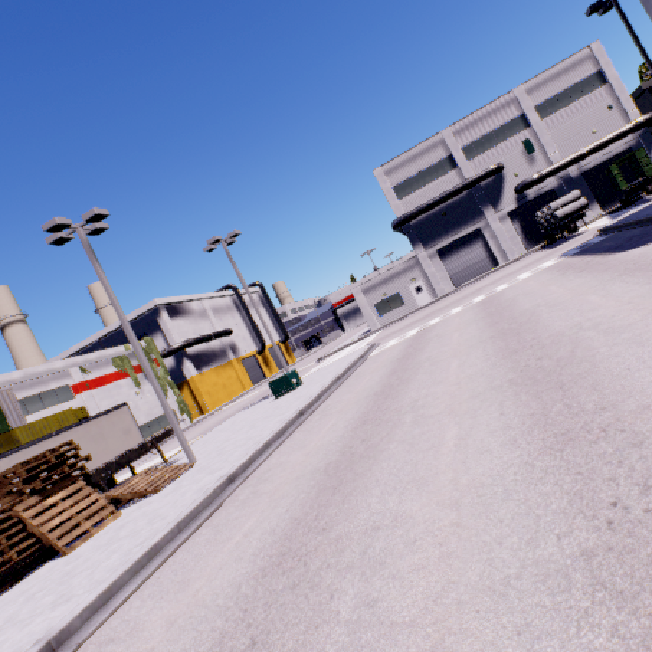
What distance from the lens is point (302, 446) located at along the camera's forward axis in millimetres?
11892

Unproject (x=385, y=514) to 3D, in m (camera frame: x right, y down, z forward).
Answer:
(0.73, 2.21, 5.64)

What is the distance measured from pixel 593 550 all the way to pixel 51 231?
18952 mm

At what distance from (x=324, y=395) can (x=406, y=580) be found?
14.9 meters

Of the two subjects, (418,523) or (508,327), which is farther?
(508,327)

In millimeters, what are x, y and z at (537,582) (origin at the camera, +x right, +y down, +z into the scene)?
(1494, 1778, 3243)

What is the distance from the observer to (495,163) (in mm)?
43454

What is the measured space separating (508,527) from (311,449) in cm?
738

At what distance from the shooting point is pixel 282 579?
5.55 metres

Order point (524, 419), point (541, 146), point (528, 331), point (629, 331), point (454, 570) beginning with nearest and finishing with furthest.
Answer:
point (454, 570)
point (524, 419)
point (629, 331)
point (528, 331)
point (541, 146)

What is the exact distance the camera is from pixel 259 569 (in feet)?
20.3

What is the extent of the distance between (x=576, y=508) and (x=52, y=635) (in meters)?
7.26

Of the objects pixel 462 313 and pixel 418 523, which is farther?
pixel 462 313

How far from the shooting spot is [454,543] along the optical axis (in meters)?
4.27

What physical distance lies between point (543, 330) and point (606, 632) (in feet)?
27.6

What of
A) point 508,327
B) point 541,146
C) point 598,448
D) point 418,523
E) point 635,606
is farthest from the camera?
point 541,146

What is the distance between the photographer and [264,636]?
463cm

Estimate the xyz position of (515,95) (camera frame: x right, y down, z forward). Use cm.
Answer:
(1882, -2282, 4184)

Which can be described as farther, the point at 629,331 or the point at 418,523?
the point at 629,331

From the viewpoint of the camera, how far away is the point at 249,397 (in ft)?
163

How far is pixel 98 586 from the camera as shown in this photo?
8.36 metres

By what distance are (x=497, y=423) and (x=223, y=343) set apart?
6625cm

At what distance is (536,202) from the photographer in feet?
142
